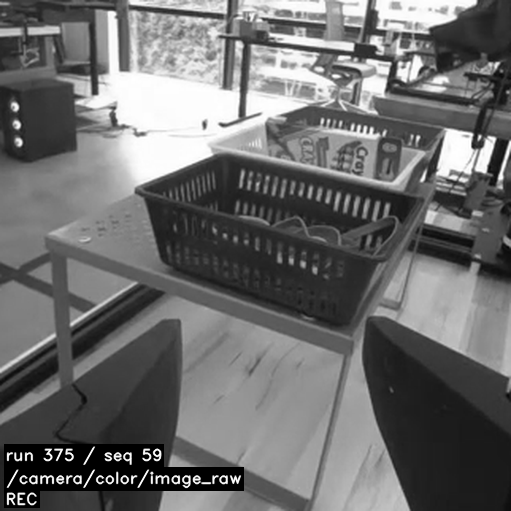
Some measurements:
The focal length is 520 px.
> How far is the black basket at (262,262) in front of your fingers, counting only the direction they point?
roughly 174mm
